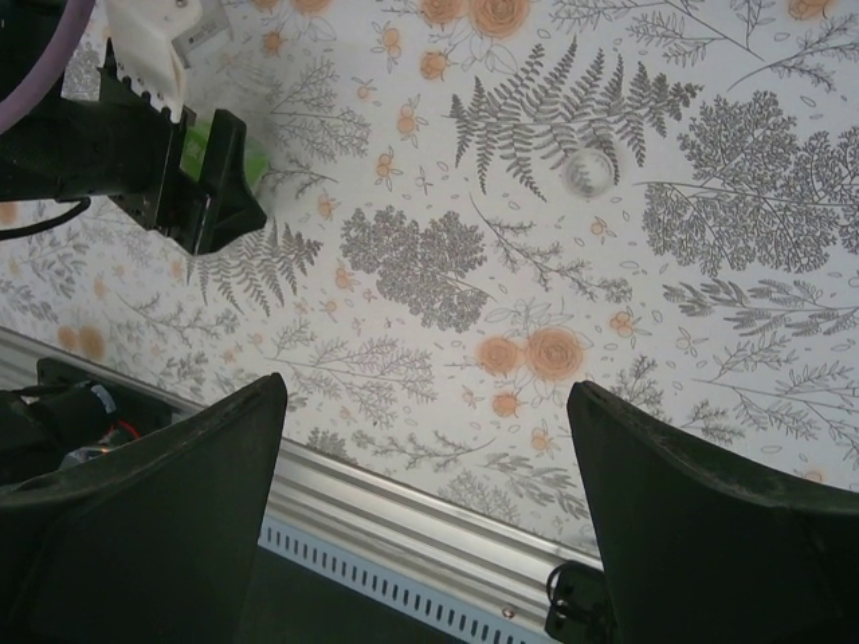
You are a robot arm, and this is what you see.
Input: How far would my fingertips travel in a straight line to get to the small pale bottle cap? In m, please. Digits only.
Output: 0.250
